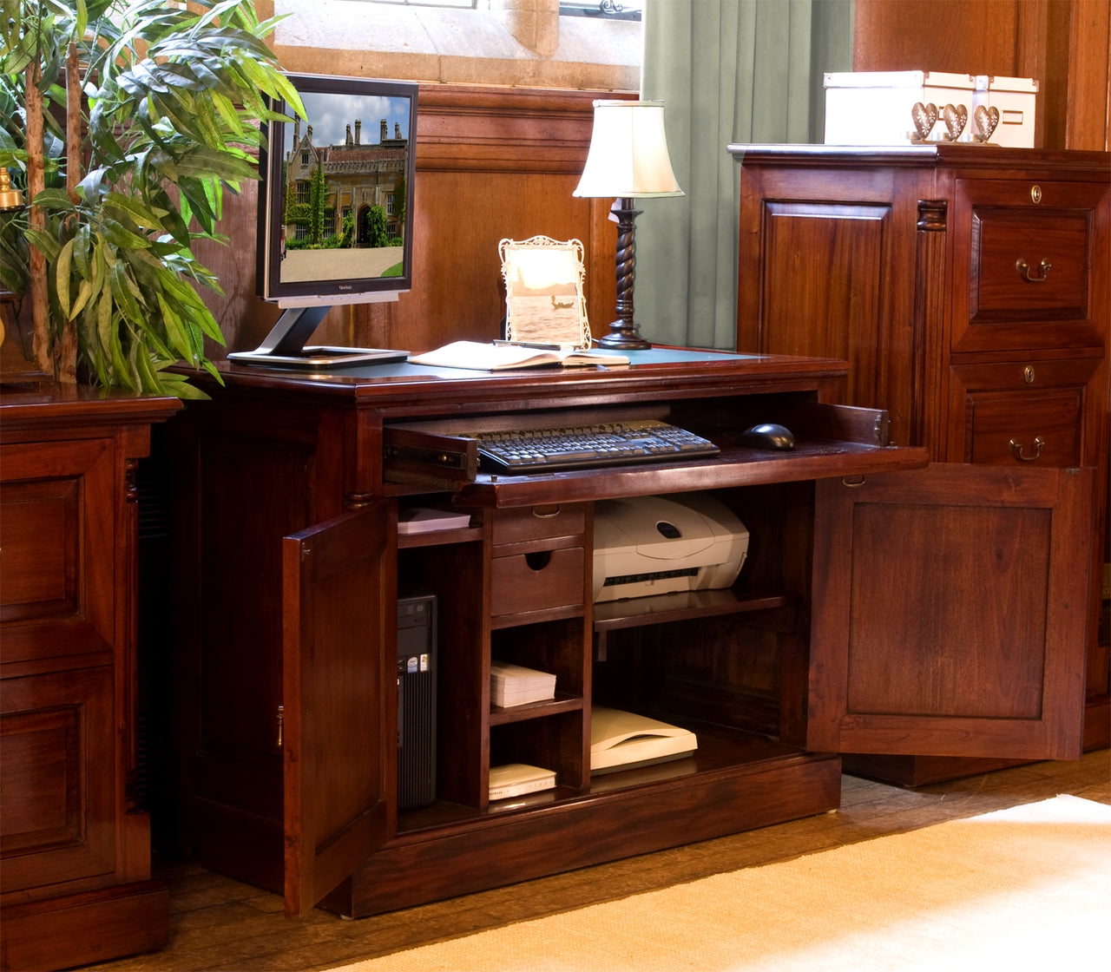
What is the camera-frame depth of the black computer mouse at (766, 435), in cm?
283.6
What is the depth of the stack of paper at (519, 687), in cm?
273.2
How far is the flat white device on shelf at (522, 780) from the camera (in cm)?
278.5
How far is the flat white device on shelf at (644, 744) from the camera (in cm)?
300.0
